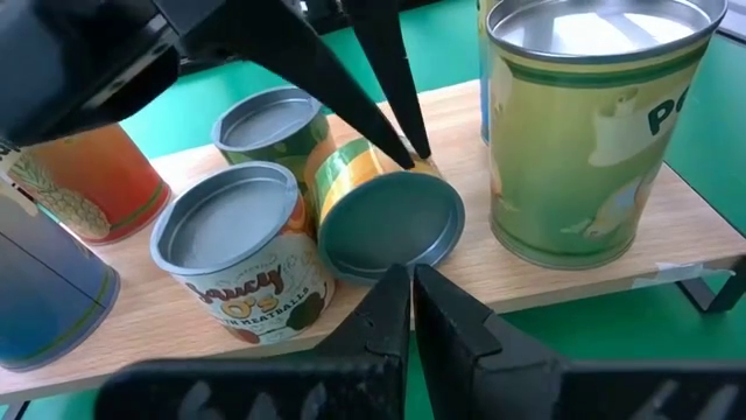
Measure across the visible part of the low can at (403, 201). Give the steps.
True span: about 5.6 cm
Endpoints: (318, 217), (456, 192)
Span in pixels = sqrt((456 - 318)^2 + (217 - 192)^2) = 140 px
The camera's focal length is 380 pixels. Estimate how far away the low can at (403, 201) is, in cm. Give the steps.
Depth = focal length * true span / span in pixels = 380 * 5.6 / 140 = 15.2 cm
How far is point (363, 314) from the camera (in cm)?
7.3
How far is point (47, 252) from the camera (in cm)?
18.4
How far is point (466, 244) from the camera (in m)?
0.190
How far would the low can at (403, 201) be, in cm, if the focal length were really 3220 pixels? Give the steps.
Depth = focal length * true span / span in pixels = 3220 * 5.6 / 140 = 128.8 cm
